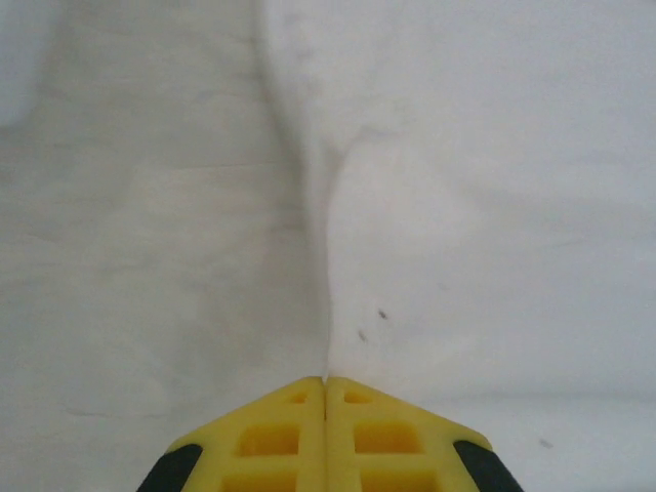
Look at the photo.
Q: How do the t-shirt located at 461,205 and the surface at 35,122 compare, which is closer to the camera?
A: the surface at 35,122
Q: In this picture, how far from the camera is the surface at 279,329?
A: about 10.2 inches
Q: Compute the depth of the surface at 65,79 in camera coordinates.
A: about 9.6 inches
Q: how far apart the surface at 612,371 and the t-shirt located at 461,205
A: about 7.2 inches
Q: Tell me how far into the scene the surface at 140,412 sits, measured from the camera.
A: about 9.3 inches
Q: Depth estimate for the surface at 56,142, please.
A: about 9.4 inches
Q: Give the depth of the surface at 630,452 relative to the camera.
A: about 12.5 inches
